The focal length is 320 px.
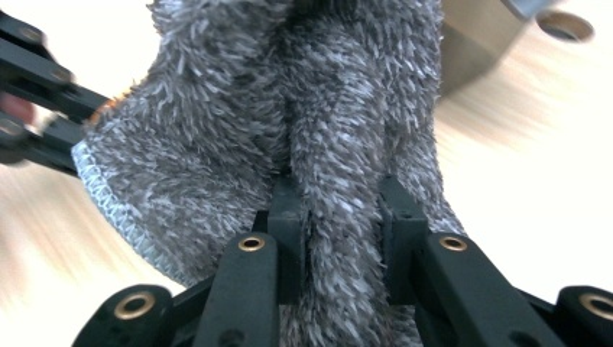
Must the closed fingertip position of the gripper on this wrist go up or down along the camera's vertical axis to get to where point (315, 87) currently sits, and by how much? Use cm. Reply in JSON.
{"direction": "up", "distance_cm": 3.0}

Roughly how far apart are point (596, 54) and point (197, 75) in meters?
0.359

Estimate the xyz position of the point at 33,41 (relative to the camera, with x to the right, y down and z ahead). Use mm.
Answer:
(-118, -57, 136)

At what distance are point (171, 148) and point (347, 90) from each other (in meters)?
0.052

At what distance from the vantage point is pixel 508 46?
24.7 cm

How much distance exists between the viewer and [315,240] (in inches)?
3.15

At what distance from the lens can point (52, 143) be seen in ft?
0.395

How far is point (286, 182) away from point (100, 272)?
0.522 ft

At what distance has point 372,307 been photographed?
0.252ft

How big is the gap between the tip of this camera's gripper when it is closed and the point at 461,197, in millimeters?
134

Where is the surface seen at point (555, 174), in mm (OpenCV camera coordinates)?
(173, 1, 215)

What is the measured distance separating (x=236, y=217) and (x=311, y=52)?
50mm

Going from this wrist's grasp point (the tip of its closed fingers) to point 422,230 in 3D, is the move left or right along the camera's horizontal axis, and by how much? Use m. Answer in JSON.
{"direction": "right", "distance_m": 0.019}

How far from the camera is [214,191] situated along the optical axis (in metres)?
0.091

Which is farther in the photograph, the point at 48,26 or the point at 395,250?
the point at 48,26

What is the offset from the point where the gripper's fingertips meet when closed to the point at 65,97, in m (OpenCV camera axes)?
(-0.113, -0.039, 0.023)

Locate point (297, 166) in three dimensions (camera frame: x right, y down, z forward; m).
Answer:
(-0.002, -0.002, 0.087)

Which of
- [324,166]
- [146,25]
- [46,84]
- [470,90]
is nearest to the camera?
[324,166]

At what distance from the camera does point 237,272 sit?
0.200ft

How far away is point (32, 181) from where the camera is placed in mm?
219

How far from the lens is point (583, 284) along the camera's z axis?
0.580ft

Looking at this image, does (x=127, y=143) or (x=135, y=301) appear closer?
(x=135, y=301)

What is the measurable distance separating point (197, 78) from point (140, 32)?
285 millimetres

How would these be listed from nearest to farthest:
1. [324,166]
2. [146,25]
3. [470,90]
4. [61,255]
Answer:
[324,166] < [61,255] < [470,90] < [146,25]

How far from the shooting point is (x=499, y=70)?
271 millimetres

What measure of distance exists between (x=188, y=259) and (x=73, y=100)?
101 mm

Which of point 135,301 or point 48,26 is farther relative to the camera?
point 48,26
